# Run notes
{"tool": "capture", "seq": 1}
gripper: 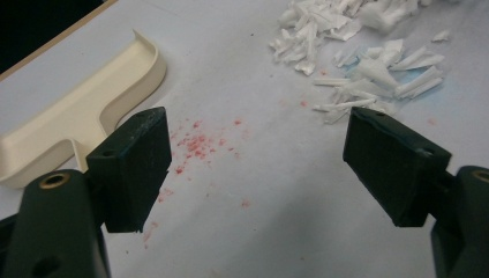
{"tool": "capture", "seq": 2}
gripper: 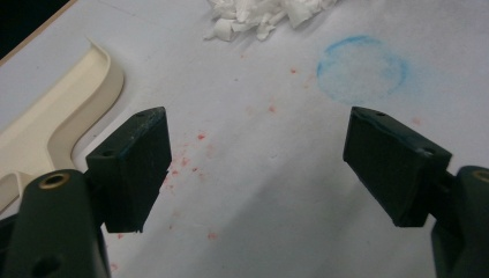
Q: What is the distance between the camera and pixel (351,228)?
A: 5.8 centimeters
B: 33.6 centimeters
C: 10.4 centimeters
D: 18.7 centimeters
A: C
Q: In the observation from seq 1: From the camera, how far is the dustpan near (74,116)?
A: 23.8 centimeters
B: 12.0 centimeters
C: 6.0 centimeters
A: A
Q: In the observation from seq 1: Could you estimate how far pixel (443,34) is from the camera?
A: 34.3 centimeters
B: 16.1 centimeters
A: B
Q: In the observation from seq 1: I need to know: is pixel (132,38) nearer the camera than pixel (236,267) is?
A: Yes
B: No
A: B
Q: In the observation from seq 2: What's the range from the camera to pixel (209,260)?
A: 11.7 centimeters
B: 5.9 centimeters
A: A
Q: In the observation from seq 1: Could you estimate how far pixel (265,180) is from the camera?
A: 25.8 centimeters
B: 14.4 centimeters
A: B
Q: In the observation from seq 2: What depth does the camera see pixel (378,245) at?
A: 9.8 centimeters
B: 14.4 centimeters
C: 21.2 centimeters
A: A
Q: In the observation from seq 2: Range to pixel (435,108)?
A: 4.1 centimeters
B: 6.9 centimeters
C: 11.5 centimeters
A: C
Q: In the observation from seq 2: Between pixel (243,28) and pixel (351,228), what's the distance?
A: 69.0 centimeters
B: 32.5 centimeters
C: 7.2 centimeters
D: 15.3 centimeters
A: D
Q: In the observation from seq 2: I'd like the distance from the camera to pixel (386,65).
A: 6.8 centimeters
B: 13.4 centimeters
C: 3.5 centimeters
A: B
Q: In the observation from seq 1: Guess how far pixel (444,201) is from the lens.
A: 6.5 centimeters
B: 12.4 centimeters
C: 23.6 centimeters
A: A
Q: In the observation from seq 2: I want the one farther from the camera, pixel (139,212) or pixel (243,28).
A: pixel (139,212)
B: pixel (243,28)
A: B
